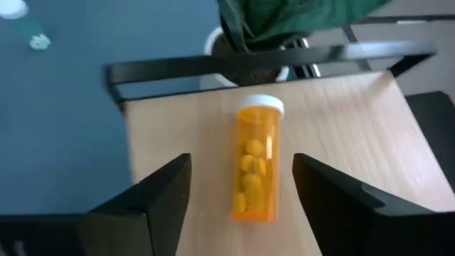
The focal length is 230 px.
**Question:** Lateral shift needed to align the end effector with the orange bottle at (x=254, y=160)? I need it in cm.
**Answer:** Right 0.4 cm.

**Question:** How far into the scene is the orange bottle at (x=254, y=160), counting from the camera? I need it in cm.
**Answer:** Approx. 11.9 cm.

